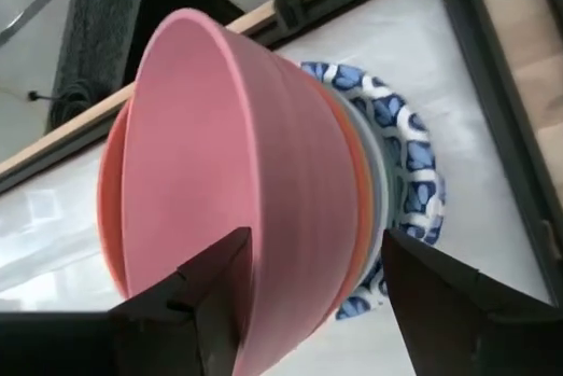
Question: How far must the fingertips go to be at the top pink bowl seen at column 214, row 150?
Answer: About 111 mm.

